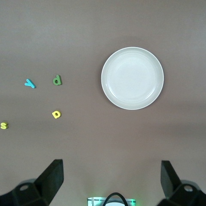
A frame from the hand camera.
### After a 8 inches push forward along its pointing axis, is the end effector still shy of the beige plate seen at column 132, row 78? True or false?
true

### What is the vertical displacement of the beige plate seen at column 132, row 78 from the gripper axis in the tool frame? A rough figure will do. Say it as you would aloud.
up by four inches

